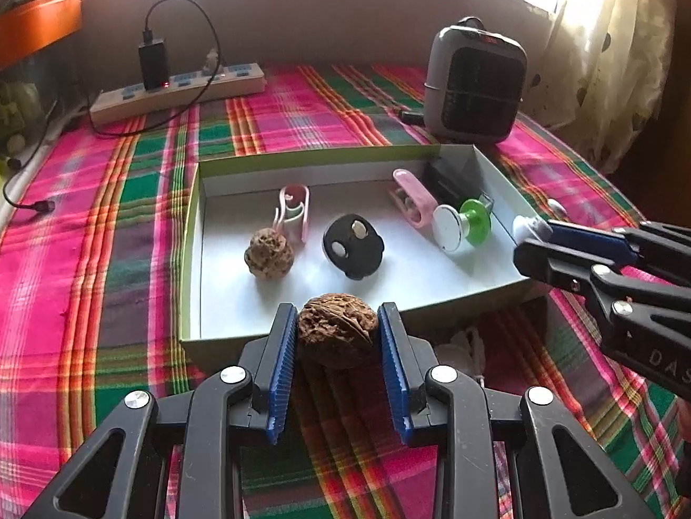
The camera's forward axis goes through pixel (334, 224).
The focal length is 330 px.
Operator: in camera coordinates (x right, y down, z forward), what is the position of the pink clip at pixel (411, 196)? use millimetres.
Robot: (54, -24, 230)
